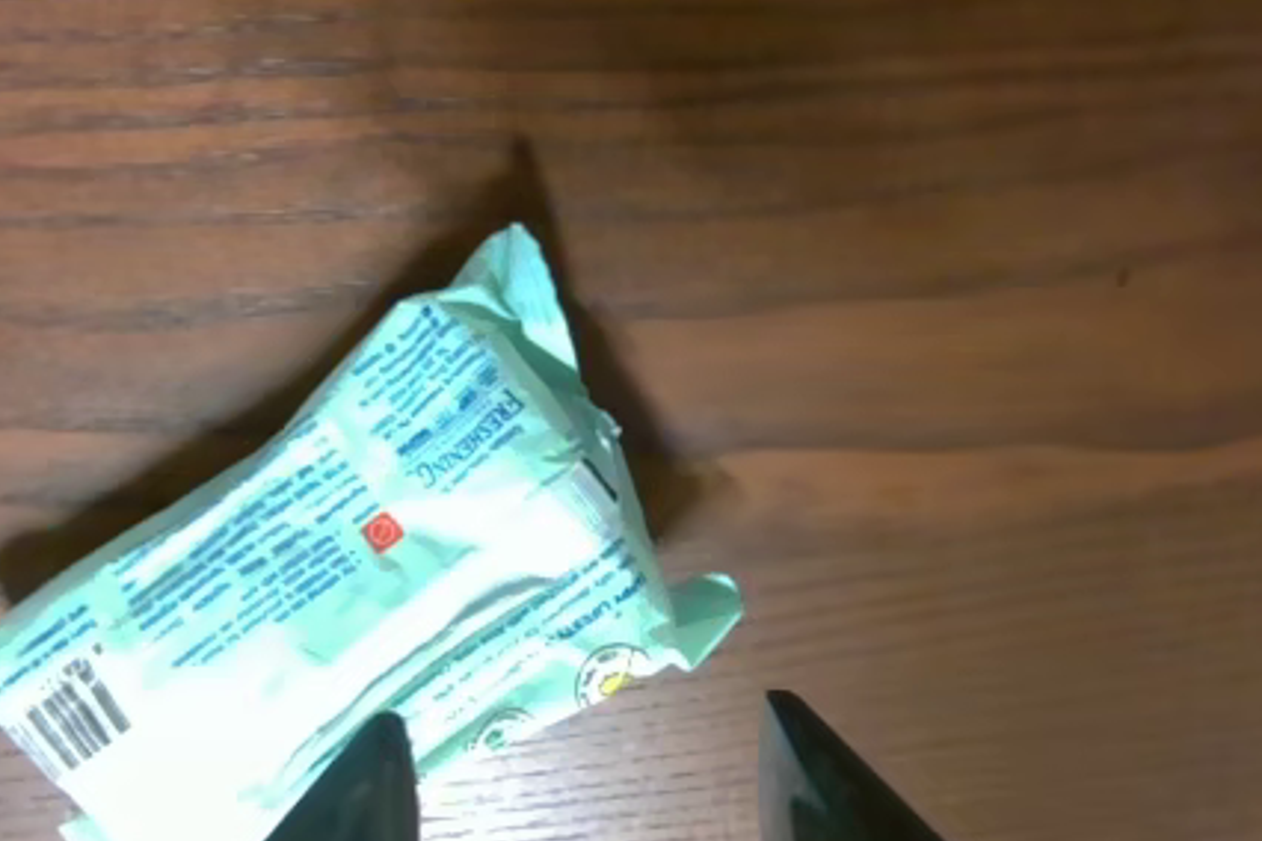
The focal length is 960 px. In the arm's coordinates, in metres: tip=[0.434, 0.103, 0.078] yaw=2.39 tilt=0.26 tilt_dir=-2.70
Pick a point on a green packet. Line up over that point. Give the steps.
Green packet: at (407, 573)
Where the gripper would land: (527, 603)
Error right in the image ≈ -0.018 m
Error up in the image ≈ 0.003 m
Image right, in the arm's axes = (cos(yaw), sin(yaw)) = (cos(2.39), sin(2.39)) = (-0.731, 0.683)
Image up, in the arm's axes = (-sin(yaw), cos(yaw)) = (-0.683, -0.731)
Move = error right × image right + error up × image up = -0.018 × (-0.731, 0.683) + 0.003 × (-0.683, -0.731) = (0.011, -0.014) m
Target = tip + move = (0.434, 0.103) + (0.011, -0.014) = (0.445, 0.089) m
Distance to move = √(0.011² + (-0.014)²) = 0.018 m
Lined up before the move (within 0.02 m)? 0.018 < 0.02, so yes
